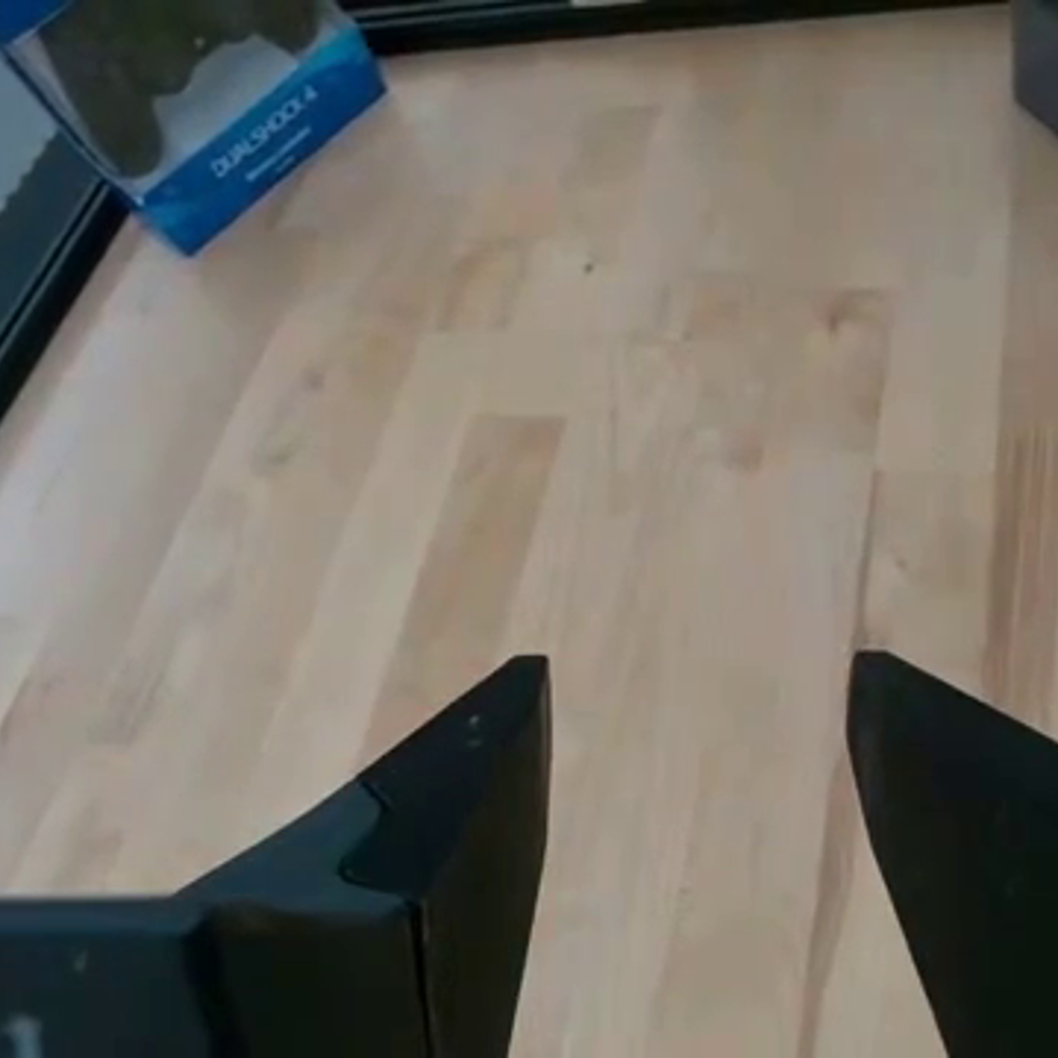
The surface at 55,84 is 11.0 centimetres above the table.
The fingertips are 23.8 centimetres off the table.
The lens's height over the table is 34.1 centimetres.
